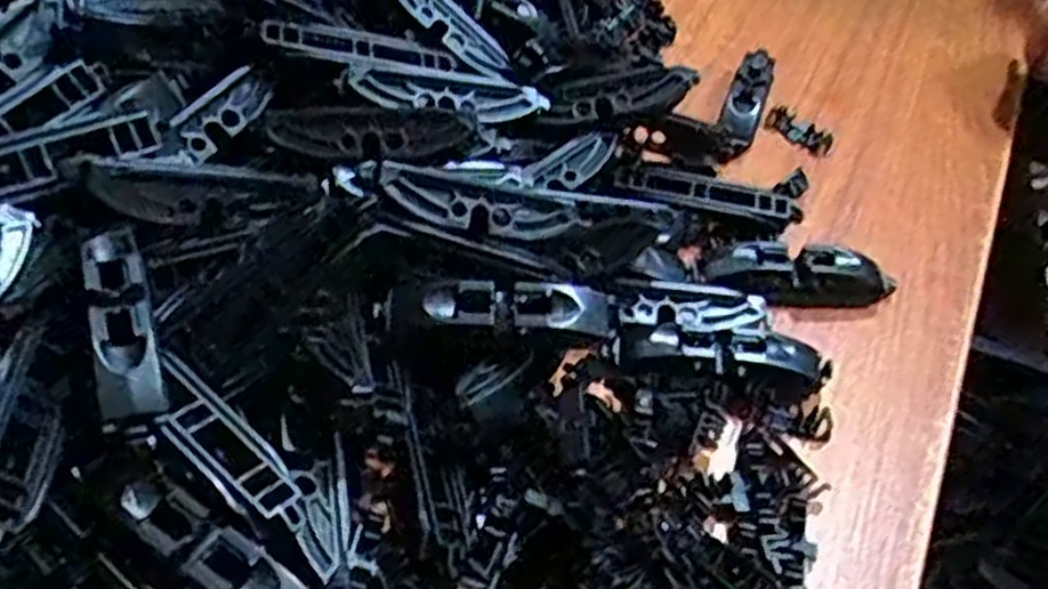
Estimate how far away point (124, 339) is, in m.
0.242
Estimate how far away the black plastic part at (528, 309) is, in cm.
29.5
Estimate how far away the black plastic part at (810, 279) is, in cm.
35.9
